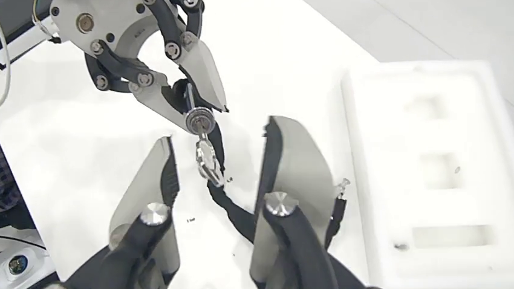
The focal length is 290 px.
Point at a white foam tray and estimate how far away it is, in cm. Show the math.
Pixel: (442, 181)
Edge pixels: (428, 62), (461, 287)
Size in pixels = sqrt((461 - 428)**2 + (287 - 62)**2) = 227 px
True size ~ 30.4 cm
Distance from the camera = focal length * true size / size in pixels = 290 * 30.4 / 227 = 38.8 cm
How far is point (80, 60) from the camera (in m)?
0.56
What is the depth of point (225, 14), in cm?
54.7
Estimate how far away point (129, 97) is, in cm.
51.4
